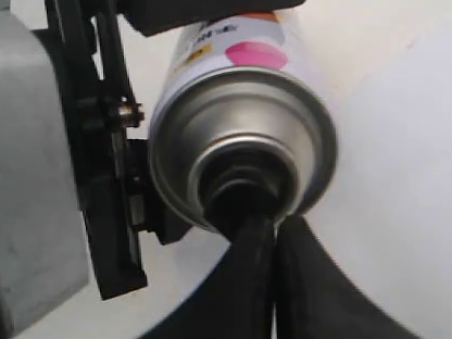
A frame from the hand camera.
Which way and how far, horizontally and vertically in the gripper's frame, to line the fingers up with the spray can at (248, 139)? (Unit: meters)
left by 0.006 meters, then up by 0.024 meters
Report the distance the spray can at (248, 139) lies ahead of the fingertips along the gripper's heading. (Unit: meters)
approx. 0.028 meters
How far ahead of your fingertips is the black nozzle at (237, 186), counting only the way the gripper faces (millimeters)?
approx. 19 millimeters
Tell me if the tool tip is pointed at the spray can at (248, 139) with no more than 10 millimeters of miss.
no
